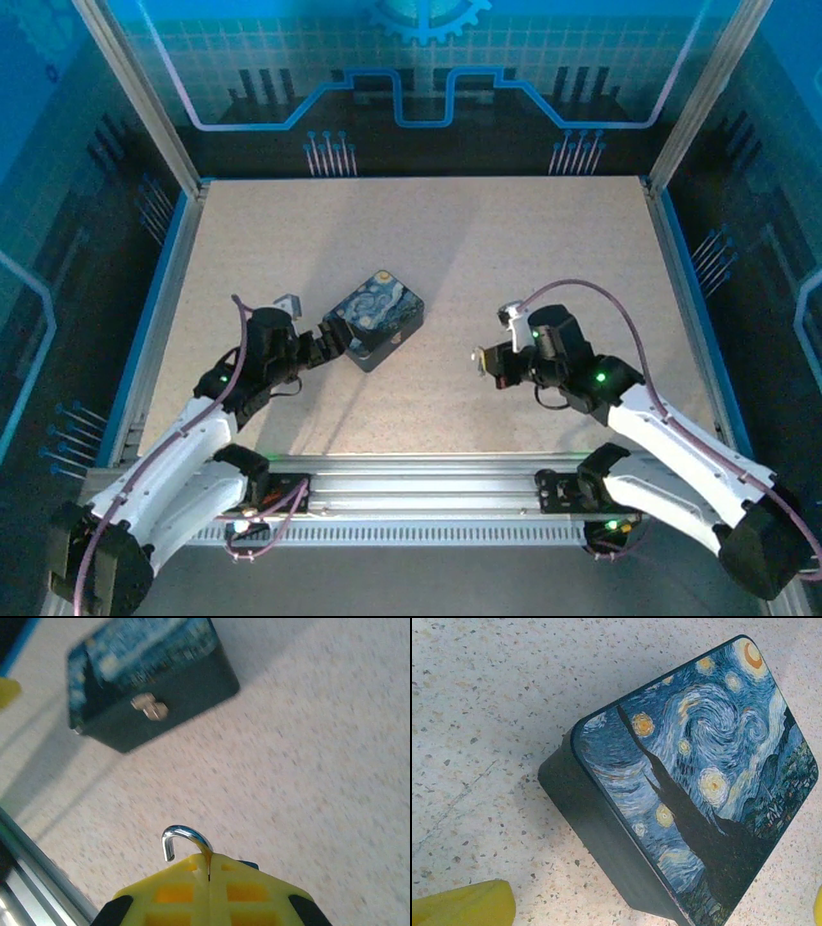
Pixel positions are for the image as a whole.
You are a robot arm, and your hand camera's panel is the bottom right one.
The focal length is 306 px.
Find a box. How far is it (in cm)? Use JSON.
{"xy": [698, 771], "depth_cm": 17.1}
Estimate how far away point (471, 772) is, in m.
0.175
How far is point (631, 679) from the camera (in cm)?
25.1
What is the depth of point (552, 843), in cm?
19.3
